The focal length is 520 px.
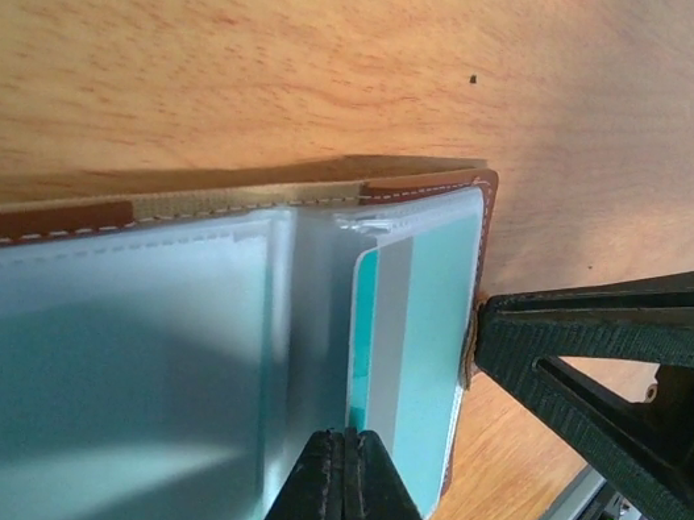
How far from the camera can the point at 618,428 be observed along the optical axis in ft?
0.438

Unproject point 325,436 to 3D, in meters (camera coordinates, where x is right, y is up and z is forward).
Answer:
(-0.004, -0.030, 0.087)

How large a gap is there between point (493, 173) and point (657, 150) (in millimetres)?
174

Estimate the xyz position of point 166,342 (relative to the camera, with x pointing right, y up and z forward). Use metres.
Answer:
(-0.031, -0.014, 0.088)

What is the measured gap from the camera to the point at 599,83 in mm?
186

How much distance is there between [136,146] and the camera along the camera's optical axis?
7.0 cm

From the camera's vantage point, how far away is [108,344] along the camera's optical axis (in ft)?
0.261

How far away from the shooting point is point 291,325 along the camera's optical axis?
11.2 centimetres

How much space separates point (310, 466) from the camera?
0.249 ft

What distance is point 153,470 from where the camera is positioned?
0.091m

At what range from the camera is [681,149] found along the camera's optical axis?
0.305 meters

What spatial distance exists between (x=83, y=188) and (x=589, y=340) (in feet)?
0.371

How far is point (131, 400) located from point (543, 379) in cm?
9.9

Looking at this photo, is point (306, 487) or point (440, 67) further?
point (440, 67)

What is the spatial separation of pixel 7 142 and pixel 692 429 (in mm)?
167

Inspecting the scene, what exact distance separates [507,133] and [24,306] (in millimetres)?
124

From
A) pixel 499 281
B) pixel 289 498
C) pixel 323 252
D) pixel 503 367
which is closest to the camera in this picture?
pixel 289 498

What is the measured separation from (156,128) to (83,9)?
0.63 inches

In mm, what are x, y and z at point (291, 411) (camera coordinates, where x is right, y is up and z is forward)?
(-12, -33, 112)

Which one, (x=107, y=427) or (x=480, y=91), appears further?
(x=480, y=91)

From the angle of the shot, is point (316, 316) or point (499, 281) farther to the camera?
point (499, 281)

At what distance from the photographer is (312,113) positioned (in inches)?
3.59

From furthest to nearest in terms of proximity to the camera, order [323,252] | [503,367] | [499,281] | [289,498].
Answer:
[499,281] → [503,367] → [323,252] → [289,498]
